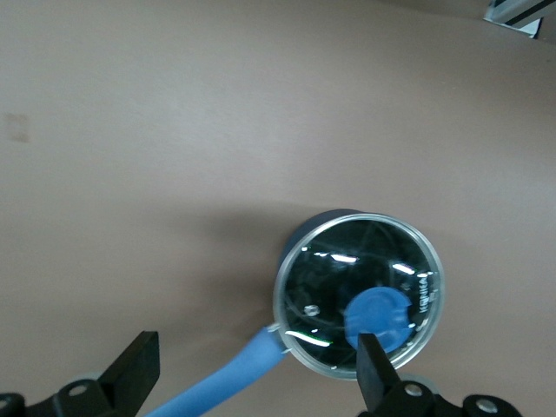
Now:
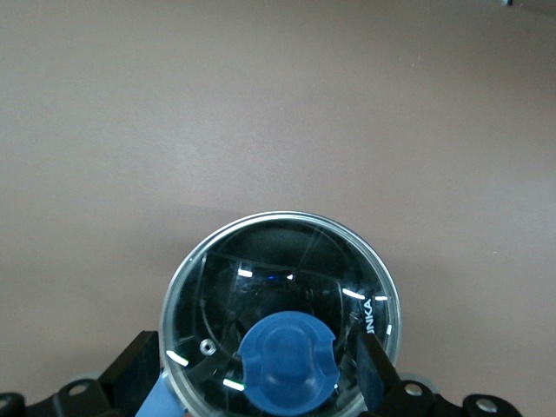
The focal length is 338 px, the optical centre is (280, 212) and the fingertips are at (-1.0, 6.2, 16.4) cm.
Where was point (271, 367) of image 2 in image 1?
[365, 323]
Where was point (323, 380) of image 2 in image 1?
[401, 330]
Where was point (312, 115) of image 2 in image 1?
[371, 128]
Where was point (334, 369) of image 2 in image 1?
[407, 324]
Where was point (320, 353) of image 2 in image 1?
[398, 313]
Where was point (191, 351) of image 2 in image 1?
[297, 313]
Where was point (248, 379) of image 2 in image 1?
[351, 330]
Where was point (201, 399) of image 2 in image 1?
[300, 346]
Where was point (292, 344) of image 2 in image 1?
[380, 308]
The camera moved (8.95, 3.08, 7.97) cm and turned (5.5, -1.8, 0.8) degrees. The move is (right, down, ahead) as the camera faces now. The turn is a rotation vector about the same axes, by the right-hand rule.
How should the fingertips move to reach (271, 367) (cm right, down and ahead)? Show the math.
Same point in image 1: (365, 323)
Lens distortion: small
Corrected for the turn = (365, 323) rotated by (-5.5, 1.8, -0.8) degrees = (382, 360)
Shift in x = 382 − 271 = 111 px
Pixels from centre = 382 − 280 = 102 px
Depth = (focal length × move right − pixels from centre × move ahead) ÷ shift = (338 × 8.95 − 102 × 7.97) ÷ 111 = (3025.1 − 812.94) ÷ 111 = 2212.16 ÷ 111 = 19.9 cm
Right of the camera = (x − centre x) × depth ÷ focal length = (271 − 280) × 19.9 ÷ 338 = -0.5 cm
Down from the camera = (y − centre y) × depth ÷ focal length = (367 − 212) × 19.9 ÷ 338 = 9.1 cm
Offset = (right, down, depth) − fingertips = (-0.5, 9.1, 19.9) − (-1.0, 6.2, 16.4) = (0.5, 2.9, 3.5) cm
If I closed now, would that point be between the fingertips? no
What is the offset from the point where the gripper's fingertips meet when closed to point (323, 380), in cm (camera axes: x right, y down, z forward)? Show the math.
Same point in image 1: (401, 330)
Lens distortion: small
Corrected for the turn = (401, 330) rotated by (-5.5, 1.8, -0.8) degrees = (420, 368)
Shift in x = 420 − 323 = 97 px
Pixels from centre = 420 − 280 = 140 px
Depth = (focal length × move right − pixels from centre × move ahead) ÷ shift = (338 × 8.95 − 140 × 7.97) ÷ 97 = (3025.1 − 1115.8) ÷ 97 = 1909.3 ÷ 97 = 19.7 cm
Right of the camera = (x − centre x) × depth ÷ focal length = (323 − 280) × 19.7 ÷ 338 = 2.5 cm
Down from the camera = (y − centre y) × depth ÷ focal length = (380 − 212) × 19.7 ÷ 338 = 9.8 cm
Offset = (right, down, depth) − fingertips = (2.5, 9.8, 19.7) − (-1.0, 6.2, 16.4) = (3.5, 3.6, 3.3) cm
If I closed now, would that point be between the fingertips? no
